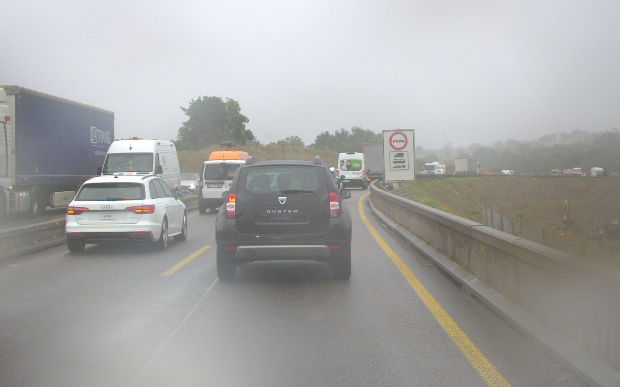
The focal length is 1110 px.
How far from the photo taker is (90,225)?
63.8 feet

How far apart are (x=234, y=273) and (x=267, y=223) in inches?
32.3

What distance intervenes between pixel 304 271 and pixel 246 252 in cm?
78

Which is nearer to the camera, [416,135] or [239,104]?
[239,104]

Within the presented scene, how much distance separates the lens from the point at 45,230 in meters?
20.7

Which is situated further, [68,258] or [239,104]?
[68,258]

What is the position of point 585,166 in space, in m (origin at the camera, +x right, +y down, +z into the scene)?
(2.27, -0.19, 9.06)

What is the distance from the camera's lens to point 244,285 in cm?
1404

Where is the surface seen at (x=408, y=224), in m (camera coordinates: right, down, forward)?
(2.16, 0.75, 23.94)

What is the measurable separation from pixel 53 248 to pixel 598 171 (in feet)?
43.9

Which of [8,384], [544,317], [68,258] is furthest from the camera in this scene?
[68,258]

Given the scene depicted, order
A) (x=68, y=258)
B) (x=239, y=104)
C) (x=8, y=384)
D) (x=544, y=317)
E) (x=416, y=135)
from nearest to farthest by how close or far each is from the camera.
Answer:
(x=8, y=384) < (x=544, y=317) < (x=239, y=104) < (x=68, y=258) < (x=416, y=135)

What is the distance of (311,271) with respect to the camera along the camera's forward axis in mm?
14027

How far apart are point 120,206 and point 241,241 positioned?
5.89 metres

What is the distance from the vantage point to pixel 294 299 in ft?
45.8

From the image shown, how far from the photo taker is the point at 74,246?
63.6 ft

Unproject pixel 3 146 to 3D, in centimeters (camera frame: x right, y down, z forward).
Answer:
(-865, -122, 3144)

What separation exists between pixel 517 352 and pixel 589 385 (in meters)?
1.47

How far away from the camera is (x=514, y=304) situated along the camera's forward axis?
408 inches

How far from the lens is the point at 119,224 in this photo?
764 inches

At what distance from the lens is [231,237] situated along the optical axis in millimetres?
14079

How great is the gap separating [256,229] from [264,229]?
0.10 metres

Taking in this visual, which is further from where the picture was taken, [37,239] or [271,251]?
[37,239]
